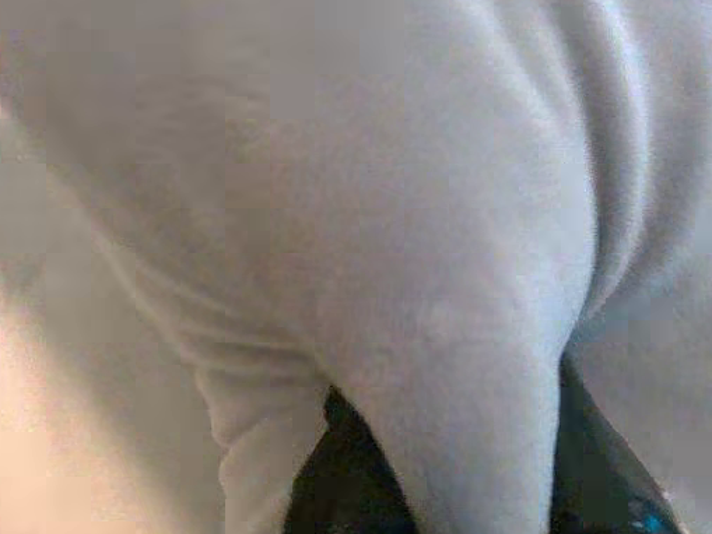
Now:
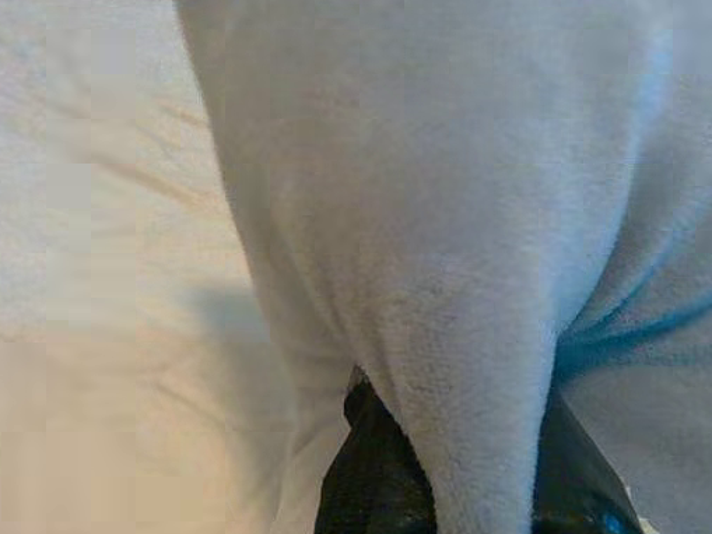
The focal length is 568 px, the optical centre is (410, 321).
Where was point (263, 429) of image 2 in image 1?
[7, 231]
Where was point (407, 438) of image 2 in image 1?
moved
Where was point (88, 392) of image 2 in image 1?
out of view
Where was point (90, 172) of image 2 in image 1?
out of view
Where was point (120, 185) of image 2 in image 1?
out of view
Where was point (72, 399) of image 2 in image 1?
out of view
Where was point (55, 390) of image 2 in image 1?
out of view
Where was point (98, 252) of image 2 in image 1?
out of view
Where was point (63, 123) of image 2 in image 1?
out of view
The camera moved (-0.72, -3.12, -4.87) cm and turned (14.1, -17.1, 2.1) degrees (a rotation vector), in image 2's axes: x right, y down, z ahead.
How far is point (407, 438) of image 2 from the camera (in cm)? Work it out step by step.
In image 1: it moved, so can't triangulate
Depth by eye ≈ 6.3 cm
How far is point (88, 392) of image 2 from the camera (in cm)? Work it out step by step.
In image 1: out of view, so can't triangulate
Depth by eye ≈ 31.2 cm
